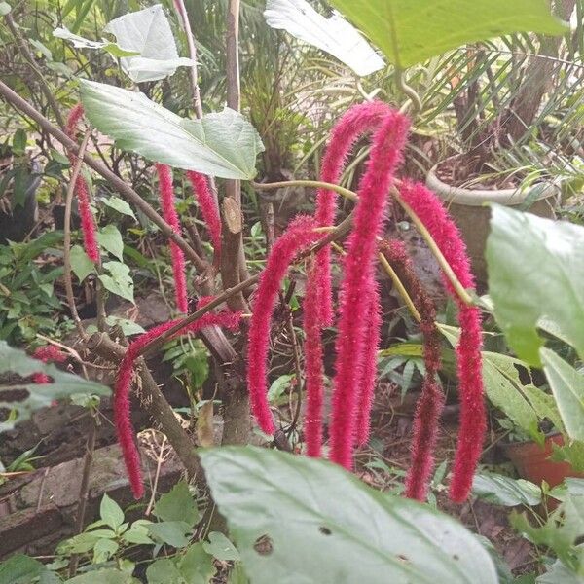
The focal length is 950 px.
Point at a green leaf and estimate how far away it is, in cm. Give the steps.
Position in the image: (334, 526)
Edge pixels: (211, 488), (494, 572)
Span in pixels = √((494 - 211)² + (572 - 488)²) = 295 px
True span ≈ 19.1 cm
Distance = focal length · true span / span in pixels = 950 · 19.1 / 295 = 61.5 cm
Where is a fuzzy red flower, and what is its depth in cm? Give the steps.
Position in the image: (362, 274)
Edge pixels: (336, 461), (385, 105)
Span in pixels = √((385 - 336)² + (461 - 105)²) = 359 px
True span ≈ 25.2 cm
Distance = focal length · true span / span in pixels = 950 · 25.2 / 359 = 66.7 cm
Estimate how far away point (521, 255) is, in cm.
59.3
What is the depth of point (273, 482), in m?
0.614
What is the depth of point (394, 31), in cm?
65.8
